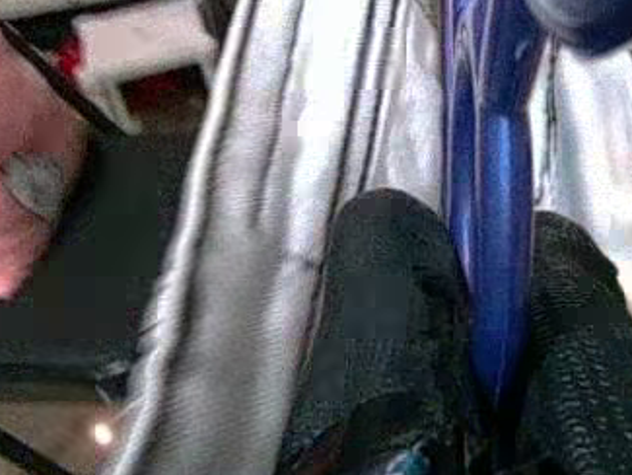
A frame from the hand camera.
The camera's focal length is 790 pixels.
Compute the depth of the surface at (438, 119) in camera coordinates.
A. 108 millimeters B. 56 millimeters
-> A.
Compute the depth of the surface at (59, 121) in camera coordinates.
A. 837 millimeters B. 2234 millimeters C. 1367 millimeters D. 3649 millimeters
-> A.
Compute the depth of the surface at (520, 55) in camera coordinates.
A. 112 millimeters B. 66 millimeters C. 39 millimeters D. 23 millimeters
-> B.
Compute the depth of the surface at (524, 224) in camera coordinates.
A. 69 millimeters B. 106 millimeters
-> A.
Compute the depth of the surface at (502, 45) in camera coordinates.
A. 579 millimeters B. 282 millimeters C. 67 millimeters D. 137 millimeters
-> C.
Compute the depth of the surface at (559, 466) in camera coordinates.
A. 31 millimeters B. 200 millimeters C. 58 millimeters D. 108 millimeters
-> C.
